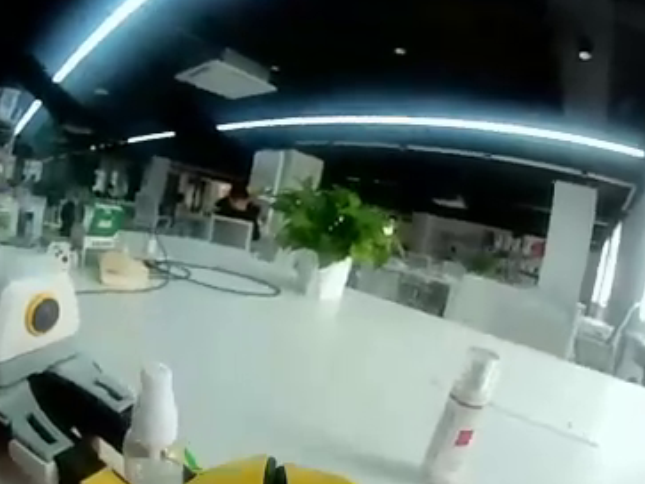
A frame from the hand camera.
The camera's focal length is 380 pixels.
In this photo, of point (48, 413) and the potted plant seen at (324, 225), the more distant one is the potted plant seen at (324, 225).
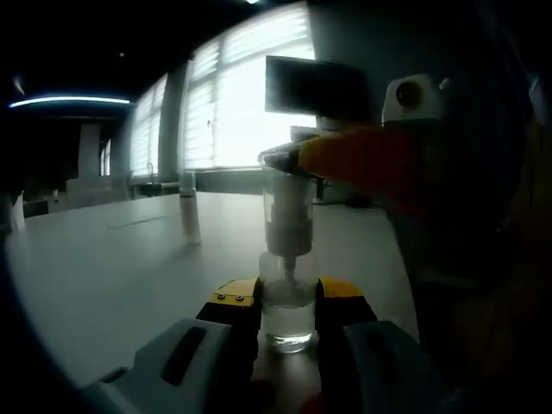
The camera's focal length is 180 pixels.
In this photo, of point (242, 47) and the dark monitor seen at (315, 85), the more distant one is point (242, 47).
